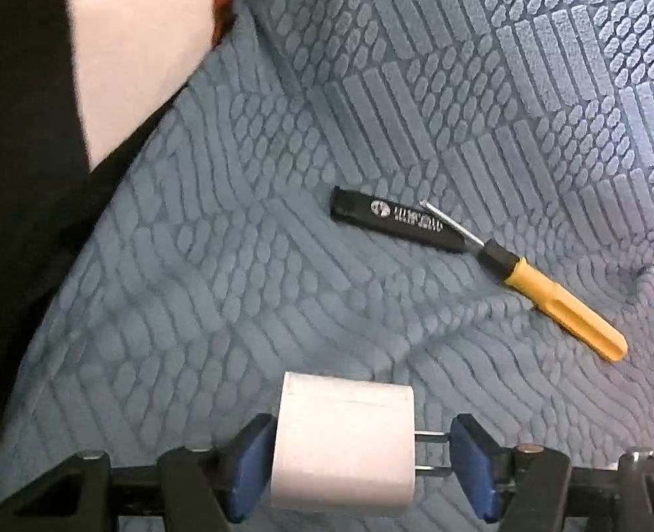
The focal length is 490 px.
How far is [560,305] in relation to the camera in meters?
0.28

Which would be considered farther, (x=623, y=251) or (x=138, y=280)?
(x=623, y=251)

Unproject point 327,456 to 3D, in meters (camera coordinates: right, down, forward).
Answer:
(0.000, 0.049, 0.121)

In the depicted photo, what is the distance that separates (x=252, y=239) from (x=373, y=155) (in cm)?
10.1

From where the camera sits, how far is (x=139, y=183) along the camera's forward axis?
22.2cm

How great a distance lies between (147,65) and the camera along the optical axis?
0.21m

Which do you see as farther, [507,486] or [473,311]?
[473,311]

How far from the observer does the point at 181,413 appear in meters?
0.18

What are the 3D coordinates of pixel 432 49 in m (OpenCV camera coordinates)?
(0.060, -0.129, 0.270)

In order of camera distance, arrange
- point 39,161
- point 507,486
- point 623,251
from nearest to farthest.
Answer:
point 507,486, point 39,161, point 623,251

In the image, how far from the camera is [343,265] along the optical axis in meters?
0.25

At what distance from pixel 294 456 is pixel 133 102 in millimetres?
176

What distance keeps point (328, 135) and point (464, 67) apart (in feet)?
0.30

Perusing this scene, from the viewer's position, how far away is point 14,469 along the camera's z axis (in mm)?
143

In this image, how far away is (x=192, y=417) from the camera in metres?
0.18

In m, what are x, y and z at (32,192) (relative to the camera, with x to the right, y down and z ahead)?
(-0.110, -0.029, 0.160)

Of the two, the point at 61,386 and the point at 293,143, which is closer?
the point at 61,386

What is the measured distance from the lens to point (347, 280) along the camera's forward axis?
9.80 inches

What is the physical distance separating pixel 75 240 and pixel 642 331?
35.2cm

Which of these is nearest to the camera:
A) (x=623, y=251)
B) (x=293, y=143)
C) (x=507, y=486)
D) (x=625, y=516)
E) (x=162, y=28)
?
(x=625, y=516)

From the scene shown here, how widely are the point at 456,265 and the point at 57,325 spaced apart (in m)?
0.21

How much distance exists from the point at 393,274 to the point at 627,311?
7.19 inches

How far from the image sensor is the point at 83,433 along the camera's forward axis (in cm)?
16.3
